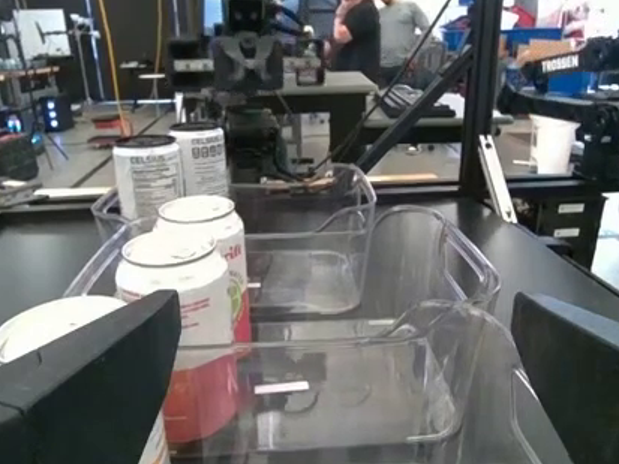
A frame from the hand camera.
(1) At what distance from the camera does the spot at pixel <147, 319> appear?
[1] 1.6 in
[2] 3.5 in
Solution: 2
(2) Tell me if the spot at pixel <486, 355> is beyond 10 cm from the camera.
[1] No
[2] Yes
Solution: 2
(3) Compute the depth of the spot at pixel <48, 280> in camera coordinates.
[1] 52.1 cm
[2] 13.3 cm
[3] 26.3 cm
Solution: 1
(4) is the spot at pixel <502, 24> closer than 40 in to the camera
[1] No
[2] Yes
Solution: 2
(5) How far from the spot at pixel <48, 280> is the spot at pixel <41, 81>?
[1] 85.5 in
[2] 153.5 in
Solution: 2
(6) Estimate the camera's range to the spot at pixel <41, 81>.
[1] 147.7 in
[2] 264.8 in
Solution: 1
